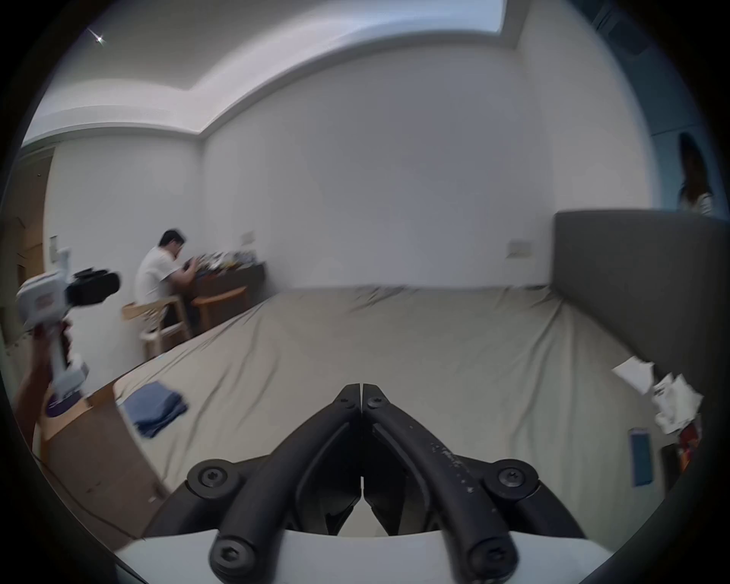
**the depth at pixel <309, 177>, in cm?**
It's 142.3 centimetres away.

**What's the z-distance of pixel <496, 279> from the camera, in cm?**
Maybe 124.8 centimetres.

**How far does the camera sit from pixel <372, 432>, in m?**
Depth: 0.076 metres.

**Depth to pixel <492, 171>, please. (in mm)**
Approximately 1070 millimetres.

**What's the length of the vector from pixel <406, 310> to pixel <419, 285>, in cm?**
That's roughly 34.1 centimetres.

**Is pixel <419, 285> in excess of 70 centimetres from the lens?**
Yes.

